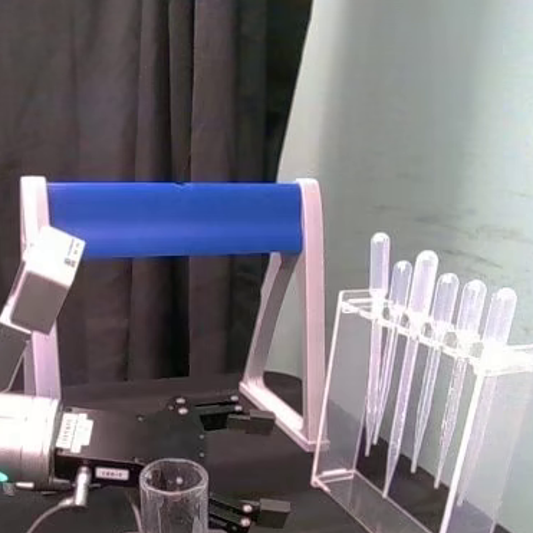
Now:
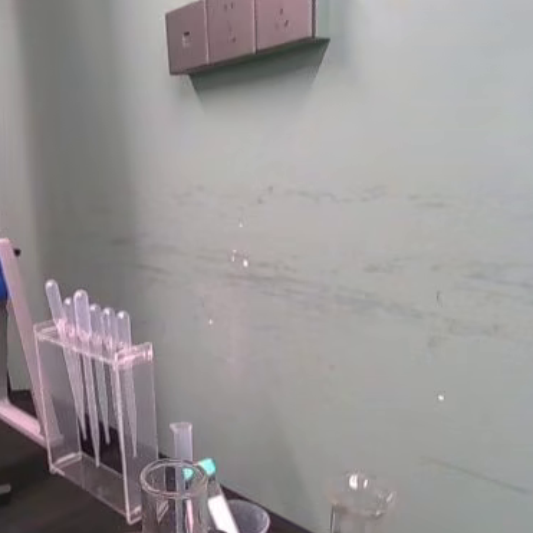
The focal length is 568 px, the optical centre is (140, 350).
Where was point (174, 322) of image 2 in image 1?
hidden
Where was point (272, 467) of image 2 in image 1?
out of view
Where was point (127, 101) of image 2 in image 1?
[493, 29]
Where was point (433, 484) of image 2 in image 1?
out of view
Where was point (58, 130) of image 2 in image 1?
[375, 75]
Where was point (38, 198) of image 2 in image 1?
[327, 159]
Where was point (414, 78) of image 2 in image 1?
out of view
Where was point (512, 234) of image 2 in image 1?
out of view
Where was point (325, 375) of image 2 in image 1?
out of view
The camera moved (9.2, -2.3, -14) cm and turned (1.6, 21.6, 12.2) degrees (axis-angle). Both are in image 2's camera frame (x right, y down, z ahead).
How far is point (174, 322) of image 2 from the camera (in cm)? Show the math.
Match in image 1: hidden, so can't triangulate
Depth by eye: about 108.1 cm
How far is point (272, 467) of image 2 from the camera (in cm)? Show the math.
Match in image 1: out of view, so can't triangulate
Depth by eye: about 97.0 cm
